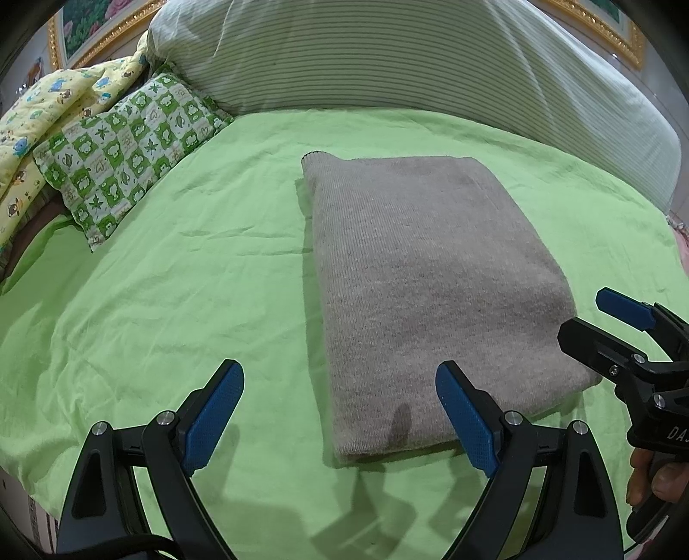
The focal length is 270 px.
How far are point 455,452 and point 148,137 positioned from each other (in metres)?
0.594

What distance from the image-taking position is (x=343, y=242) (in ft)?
0.647

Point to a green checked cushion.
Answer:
(125, 150)

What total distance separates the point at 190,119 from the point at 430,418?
1.836 feet

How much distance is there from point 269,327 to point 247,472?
0.406ft

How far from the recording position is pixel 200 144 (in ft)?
1.300

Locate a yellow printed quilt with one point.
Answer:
[38, 112]

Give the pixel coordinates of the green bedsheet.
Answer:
[172, 280]

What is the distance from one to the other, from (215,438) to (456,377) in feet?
0.308

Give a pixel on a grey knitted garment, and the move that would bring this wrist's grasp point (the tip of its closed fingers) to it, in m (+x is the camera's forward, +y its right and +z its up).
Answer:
(430, 275), offset (0.046, 0.063, 0.043)

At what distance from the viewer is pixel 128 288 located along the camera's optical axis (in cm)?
24.3

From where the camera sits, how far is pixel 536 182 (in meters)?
0.333

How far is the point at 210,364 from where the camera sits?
201 mm

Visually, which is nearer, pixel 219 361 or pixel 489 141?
pixel 219 361

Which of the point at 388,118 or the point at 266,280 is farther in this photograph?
the point at 388,118

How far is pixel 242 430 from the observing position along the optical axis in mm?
171

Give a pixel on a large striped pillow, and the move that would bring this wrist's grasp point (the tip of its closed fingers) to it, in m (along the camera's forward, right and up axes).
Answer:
(409, 64), offset (0.175, 0.114, 0.398)

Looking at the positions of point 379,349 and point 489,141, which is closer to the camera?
point 379,349

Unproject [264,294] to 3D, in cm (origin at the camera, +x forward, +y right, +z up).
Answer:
(24.0, -7.0, -0.6)

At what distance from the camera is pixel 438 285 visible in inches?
6.85

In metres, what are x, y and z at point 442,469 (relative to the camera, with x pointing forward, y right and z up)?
(0.149, 0.075, -0.132)

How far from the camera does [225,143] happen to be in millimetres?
381
